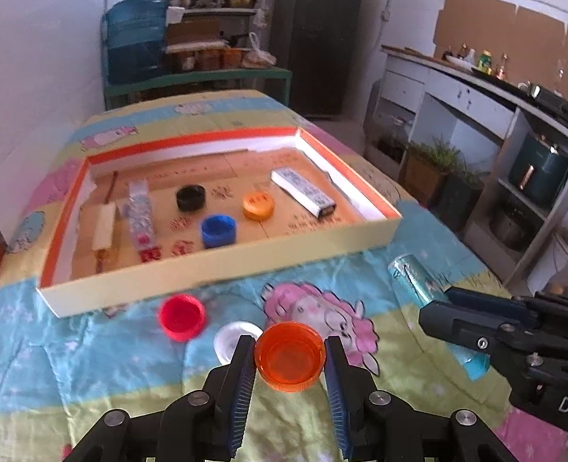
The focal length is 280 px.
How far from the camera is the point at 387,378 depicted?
0.155 metres

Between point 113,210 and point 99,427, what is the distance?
217mm

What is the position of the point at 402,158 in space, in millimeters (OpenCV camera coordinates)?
(647, -416, 1452)

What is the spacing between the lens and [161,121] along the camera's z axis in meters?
0.501

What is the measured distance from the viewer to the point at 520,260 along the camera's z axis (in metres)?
0.914

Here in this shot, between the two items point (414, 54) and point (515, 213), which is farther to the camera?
point (414, 54)

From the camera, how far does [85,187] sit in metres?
0.276

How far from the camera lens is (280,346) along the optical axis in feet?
0.389

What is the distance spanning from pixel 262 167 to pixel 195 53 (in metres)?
1.040

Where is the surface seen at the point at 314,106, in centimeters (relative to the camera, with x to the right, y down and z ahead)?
(25.9, -108.8, 231.4)

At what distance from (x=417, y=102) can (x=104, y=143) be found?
1409 mm

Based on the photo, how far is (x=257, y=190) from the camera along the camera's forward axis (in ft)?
0.982

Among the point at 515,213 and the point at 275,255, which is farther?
the point at 515,213

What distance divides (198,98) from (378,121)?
1283 mm

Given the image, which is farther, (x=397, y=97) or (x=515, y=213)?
(x=397, y=97)

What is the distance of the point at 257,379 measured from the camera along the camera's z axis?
150 millimetres

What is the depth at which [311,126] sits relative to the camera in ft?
1.720
